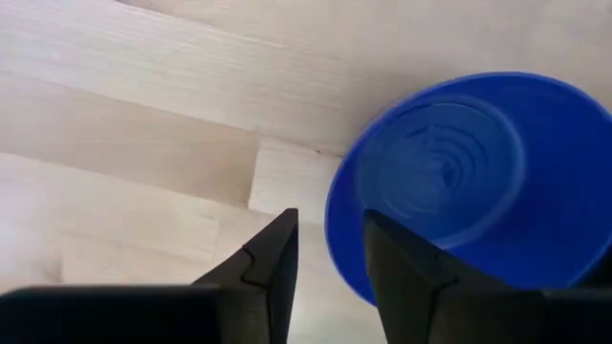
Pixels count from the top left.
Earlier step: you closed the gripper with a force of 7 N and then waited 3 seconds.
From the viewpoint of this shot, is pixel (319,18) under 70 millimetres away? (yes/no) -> No
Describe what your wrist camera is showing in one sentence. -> Black gripper fingers are at the rim of a blue bowl on a light wooden surface.
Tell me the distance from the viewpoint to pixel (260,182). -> About 172 millimetres
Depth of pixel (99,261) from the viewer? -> About 201 millimetres
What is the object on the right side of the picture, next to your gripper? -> It is a blue bowl.
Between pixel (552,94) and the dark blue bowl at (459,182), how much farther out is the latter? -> About 40 millimetres
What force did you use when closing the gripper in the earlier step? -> 7 N
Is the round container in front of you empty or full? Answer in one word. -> Empty
